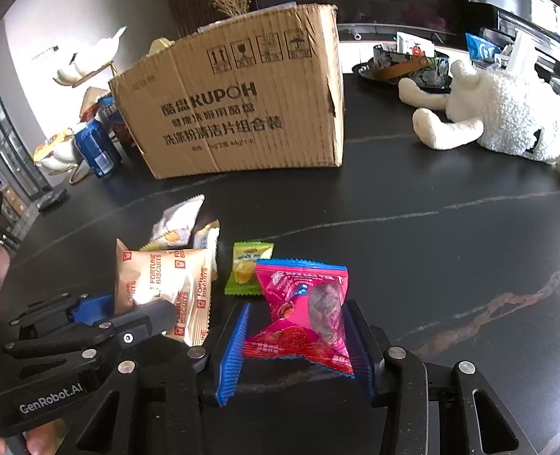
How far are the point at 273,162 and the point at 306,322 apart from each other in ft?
0.557

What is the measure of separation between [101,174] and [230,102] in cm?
34.0

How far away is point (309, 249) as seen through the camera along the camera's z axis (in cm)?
17.9

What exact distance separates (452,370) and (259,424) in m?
0.108

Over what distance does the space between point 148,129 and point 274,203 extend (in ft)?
0.546

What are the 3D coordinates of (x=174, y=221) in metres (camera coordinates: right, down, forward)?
(-0.089, -0.006, 0.194)

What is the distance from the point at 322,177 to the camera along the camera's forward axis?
0.745ft

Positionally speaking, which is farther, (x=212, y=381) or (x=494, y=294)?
(x=494, y=294)

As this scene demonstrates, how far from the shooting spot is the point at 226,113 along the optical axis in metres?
0.201

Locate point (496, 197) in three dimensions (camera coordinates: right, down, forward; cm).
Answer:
(20.6, -3.3, 16.6)

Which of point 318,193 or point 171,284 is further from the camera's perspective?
point 318,193

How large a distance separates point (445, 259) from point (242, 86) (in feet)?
0.676

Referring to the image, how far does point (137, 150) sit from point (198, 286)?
39.3 centimetres

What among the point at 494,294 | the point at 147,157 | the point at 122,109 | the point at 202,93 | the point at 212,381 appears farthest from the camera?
the point at 147,157

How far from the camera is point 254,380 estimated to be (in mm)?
127

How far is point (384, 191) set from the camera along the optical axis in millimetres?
199

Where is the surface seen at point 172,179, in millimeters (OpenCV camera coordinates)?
(-138, -62, 290)

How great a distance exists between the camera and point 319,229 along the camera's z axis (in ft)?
0.618

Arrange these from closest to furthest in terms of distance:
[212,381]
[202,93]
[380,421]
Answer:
1. [212,381]
2. [380,421]
3. [202,93]

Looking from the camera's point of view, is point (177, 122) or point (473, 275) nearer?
point (473, 275)

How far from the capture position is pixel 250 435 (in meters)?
0.104

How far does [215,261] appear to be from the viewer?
183mm

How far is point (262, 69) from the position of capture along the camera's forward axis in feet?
0.533
